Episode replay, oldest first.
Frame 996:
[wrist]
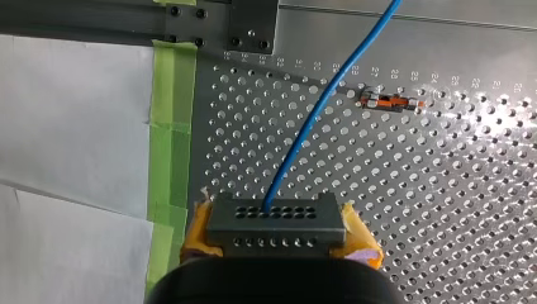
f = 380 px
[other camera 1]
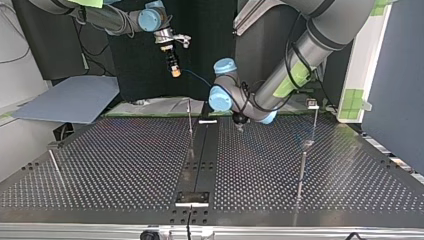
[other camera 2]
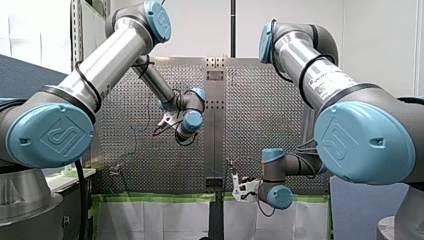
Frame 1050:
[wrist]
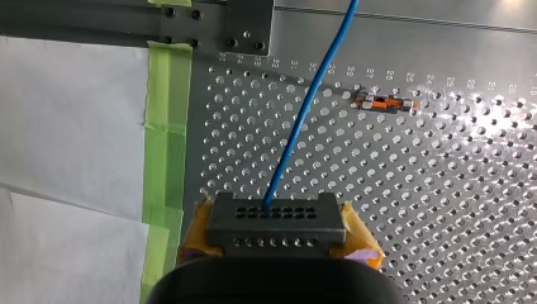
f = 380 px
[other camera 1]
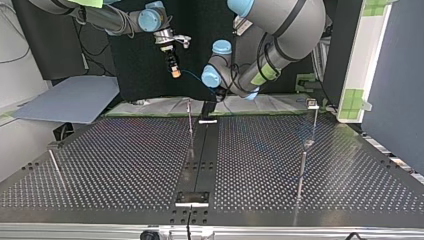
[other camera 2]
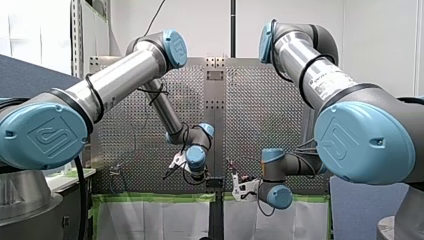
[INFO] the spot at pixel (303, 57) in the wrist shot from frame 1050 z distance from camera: 16.0 inches.
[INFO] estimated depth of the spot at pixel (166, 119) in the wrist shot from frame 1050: 17.4 inches.
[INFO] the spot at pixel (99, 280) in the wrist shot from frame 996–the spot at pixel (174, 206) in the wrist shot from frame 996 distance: 6.3 inches.
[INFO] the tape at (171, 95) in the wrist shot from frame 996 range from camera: 17.3 inches.
